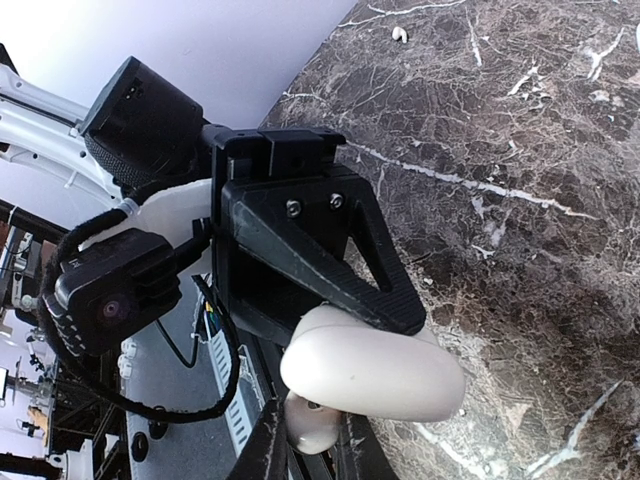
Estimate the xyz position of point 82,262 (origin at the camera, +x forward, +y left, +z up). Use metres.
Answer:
(0.105, 0.082, -0.008)

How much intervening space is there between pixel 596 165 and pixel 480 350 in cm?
14.3

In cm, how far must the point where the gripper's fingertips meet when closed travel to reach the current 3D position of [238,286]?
7.4

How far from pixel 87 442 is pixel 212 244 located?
0.908m

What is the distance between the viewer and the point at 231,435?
1.068ft

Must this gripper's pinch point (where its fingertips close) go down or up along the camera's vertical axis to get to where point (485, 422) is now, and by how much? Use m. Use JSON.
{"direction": "down", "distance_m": 0.056}

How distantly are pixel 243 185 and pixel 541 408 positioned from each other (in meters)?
0.195

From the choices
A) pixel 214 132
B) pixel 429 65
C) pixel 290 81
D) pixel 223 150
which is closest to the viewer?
pixel 223 150

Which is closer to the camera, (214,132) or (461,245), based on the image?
(214,132)

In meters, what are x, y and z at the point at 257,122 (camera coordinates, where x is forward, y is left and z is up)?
(0.640, 0.104, 0.232)

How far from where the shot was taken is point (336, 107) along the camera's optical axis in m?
0.423

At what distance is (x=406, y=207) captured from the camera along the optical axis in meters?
0.279

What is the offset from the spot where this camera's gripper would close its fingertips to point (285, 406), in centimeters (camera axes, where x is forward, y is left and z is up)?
(-0.8, 0.7, 0.7)

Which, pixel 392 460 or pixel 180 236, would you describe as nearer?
pixel 180 236

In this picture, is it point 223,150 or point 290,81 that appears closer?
point 223,150

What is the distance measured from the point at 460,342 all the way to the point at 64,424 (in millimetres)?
3082

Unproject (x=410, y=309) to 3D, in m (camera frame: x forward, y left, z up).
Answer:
(0.110, -0.033, -0.023)

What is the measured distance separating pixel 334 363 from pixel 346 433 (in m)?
0.018

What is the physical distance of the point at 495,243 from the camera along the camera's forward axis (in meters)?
0.208

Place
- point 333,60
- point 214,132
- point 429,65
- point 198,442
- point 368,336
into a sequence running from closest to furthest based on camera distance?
point 368,336
point 214,132
point 429,65
point 198,442
point 333,60

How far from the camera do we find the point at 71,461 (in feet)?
1.967

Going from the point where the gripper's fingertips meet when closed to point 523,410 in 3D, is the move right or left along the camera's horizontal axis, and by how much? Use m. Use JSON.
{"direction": "right", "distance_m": 0.121}

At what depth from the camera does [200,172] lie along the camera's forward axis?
18.9 cm

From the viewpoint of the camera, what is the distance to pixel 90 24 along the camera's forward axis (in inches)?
16.59

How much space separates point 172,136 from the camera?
0.580 ft

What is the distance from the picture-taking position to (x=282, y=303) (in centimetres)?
14.9

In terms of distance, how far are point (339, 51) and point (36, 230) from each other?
67.3 centimetres
